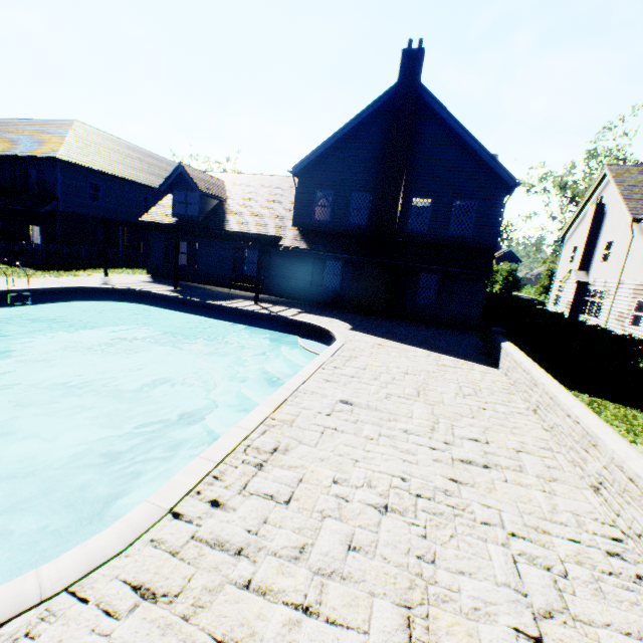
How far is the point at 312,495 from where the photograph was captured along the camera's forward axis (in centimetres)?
372

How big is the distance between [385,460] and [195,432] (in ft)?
20.7

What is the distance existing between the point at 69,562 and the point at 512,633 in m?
3.59

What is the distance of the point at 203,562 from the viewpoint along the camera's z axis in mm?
2791

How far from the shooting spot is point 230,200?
834 inches

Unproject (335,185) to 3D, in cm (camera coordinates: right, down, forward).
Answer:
(71, -714, 1686)

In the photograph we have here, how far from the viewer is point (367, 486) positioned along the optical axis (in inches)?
157

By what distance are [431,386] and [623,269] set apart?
19.6m

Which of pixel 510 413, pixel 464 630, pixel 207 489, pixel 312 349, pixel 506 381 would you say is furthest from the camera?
pixel 312 349

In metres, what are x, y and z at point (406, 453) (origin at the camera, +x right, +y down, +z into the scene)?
(1.26, 1.97, 4.79)

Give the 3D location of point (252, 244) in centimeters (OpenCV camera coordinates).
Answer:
(-402, -449, 1878)

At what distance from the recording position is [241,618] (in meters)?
2.41

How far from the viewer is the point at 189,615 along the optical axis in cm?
238

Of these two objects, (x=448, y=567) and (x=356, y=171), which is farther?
(x=356, y=171)

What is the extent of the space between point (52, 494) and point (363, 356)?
7.58m

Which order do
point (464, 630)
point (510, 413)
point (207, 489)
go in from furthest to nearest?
point (510, 413)
point (207, 489)
point (464, 630)

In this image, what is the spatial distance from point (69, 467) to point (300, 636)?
723 centimetres

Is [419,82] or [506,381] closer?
[506,381]

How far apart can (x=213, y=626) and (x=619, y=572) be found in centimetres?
388

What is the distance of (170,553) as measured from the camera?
9.29 feet

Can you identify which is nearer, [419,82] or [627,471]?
[627,471]

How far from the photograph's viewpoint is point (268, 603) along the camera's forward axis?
2531mm

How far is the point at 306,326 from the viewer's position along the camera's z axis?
43.0 feet
